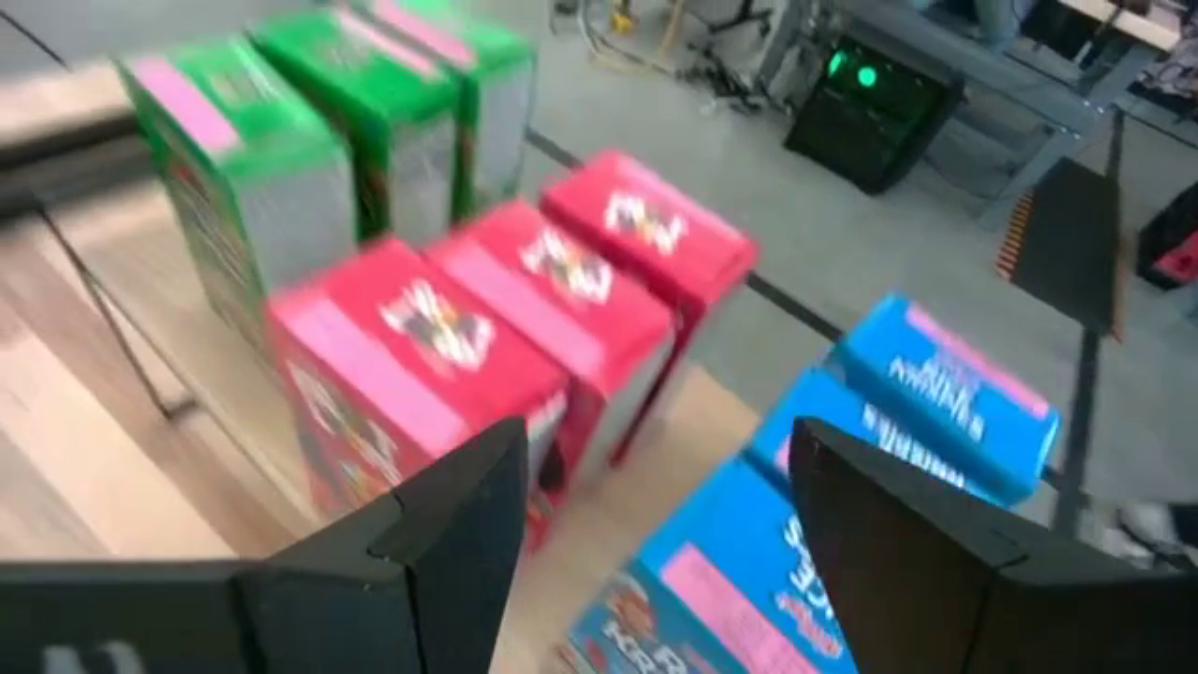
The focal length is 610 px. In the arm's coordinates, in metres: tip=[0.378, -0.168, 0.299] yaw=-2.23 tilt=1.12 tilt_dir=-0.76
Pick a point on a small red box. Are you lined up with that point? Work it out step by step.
Small red box: at (618, 206)
Going straight down, the gripper lands at: (588, 592)
Error right in the picture ≈ -0.001 m
Error up in the picture ≈ 0.118 m
Picture right, in the arm's axes = (cos(yaw), sin(yaw)) = (cos(-2.23), sin(-2.23)) = (-0.612, -0.790)
Picture up, in the arm's axes = (-sin(yaw), cos(yaw)) = (0.790, -0.612)
Move = error right · picture right + error up · picture up = -0.001 · (-0.612, -0.790) + 0.118 · (0.790, -0.612) = (0.094, -0.071) m
Target = tip + move = (0.378, -0.168) + (0.094, -0.071) = (0.472, -0.239) m
Length of the move = √(0.094² + (-0.071)²) = 0.118 m
Lined up (within 0.02 m)? 0.118 ≥ 0.02, so no
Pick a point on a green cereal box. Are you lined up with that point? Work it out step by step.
Green cereal box: at (377, 85)
Going straight down, the gripper lands at: (588, 592)
Error right in the picture ≈ -0.094 m
Error up in the picture ≈ 0.161 m
Picture right, in the arm's axes = (cos(yaw), sin(yaw)) = (cos(-2.23), sin(-2.23)) = (-0.612, -0.790)
Picture up, in the arm's axes = (-sin(yaw), cos(yaw)) = (0.790, -0.612)
Move = error right · picture right + error up · picture up = -0.094 · (-0.612, -0.790) + 0.161 · (0.790, -0.612) = (0.185, -0.024) m
Target = tip + move = (0.378, -0.168) + (0.185, -0.024) = (0.563, -0.192) m
Length of the move = √(0.185² + (-0.024)²) = 0.187 m
Lined up (within 0.02 m)? 0.187 ≥ 0.02, so no
